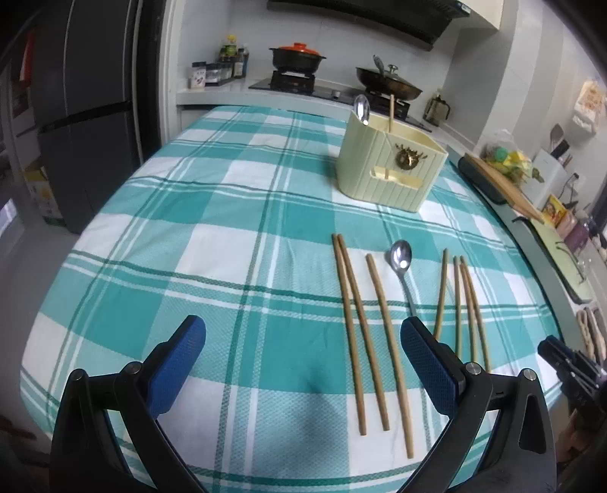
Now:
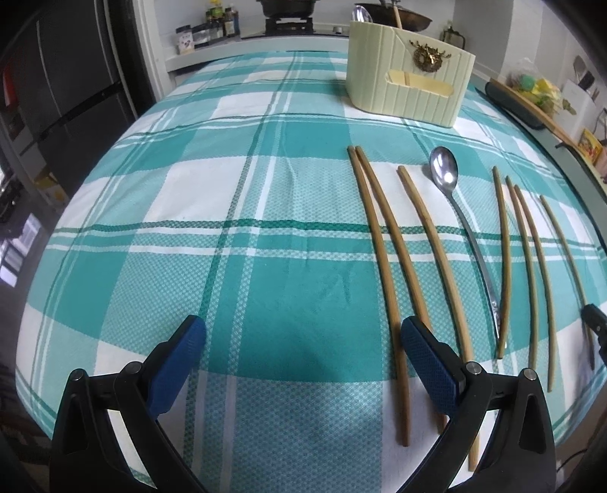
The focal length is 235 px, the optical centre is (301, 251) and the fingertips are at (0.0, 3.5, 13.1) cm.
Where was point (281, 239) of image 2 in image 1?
[285, 304]
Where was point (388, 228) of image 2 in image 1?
[354, 301]
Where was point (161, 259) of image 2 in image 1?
[196, 306]
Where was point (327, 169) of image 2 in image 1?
[316, 252]
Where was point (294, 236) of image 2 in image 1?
[294, 302]
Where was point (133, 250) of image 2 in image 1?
[169, 295]
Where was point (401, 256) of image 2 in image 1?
[361, 320]
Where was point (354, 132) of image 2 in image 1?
[338, 219]
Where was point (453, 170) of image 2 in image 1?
[408, 258]
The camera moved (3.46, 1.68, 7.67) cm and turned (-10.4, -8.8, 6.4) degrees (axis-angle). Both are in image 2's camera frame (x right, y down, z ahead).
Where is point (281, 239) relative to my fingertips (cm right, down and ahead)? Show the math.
In image 1: (285, 304)
Lens distortion: small
Corrected for the turn = (285, 304) rotated by (10.4, 8.8, -6.4) degrees = (325, 260)
Disparity in x = 325 - 281 = 44 px
Pixels from centre = 325 - 301 = 24 px
Depth = (focal length · move right - pixels from centre · move ahead) / disparity = (235 · 3.46 - 24 · 7.67) / 44 = (813.1 - 184.08) / 44 = 629.02 / 44 = 14.3 cm
Right of the camera = (x - centre x) · depth / focal length = (281 - 301) · 14.3 / 235 = -1.2 cm
Down from the camera = (y - centre y) · depth / focal length = (239 - 251) · 14.3 / 235 = -0.7 cm
From the fingertips = (right, down, depth) - fingertips = (-1.2, -0.7, 14.3) - (0.0, 3.5, 13.1) = (-1.2, -4.2, 1.2) cm
If I closed now, would that point be between the fingertips? no
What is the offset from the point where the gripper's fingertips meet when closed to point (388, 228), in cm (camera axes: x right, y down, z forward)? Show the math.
In image 1: (354, 301)
Lens distortion: too large to triangulate
Estimated depth ≈ 15.2 cm
Right of the camera ≈ 5.9 cm
Down from the camera ≈ -1.5 cm
From the fingertips = (right, down, depth) - fingertips = (5.9, -1.5, 15.2) - (0.0, 3.5, 13.1) = (5.9, -5.0, 2.1) cm
If I closed now, would that point be between the fingertips? no
